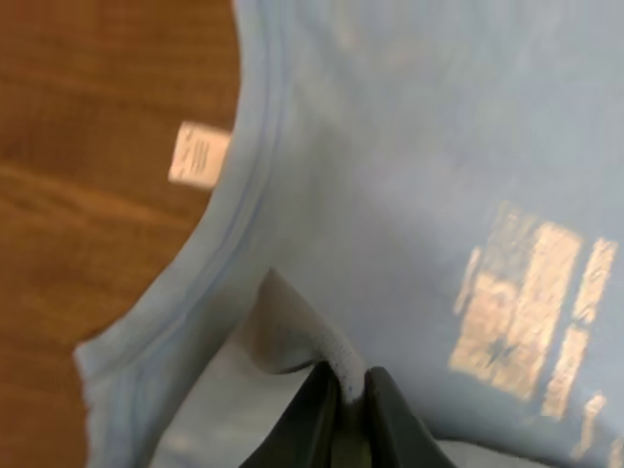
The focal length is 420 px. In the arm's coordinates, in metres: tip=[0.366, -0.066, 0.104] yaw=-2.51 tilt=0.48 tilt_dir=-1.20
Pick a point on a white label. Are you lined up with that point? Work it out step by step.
White label: at (196, 154)
Going straight down, the gripper lands at: (319, 306)
Error right in the picture ≈ -0.058 m
Error up in the picture ≈ 0.073 m
Picture right, in the arm's axes = (cos(yaw), sin(yaw)) = (cos(-2.51), sin(-2.51)) = (-0.807, -0.590)
Picture up, in the arm's axes = (-sin(yaw), cos(yaw)) = (0.590, -0.807)
Move = error right × picture right + error up × picture up = -0.058 × (-0.807, -0.590) + 0.073 × (0.590, -0.807) = (0.090, -0.025) m
New position = tip + move = (0.366, -0.066) + (0.090, -0.025) = (0.456, -0.091) m
Length of the move = √(0.090² + (-0.025)²) = 0.093 m
Lined up (within 0.02 m)? 0.093 ≥ 0.02, so no
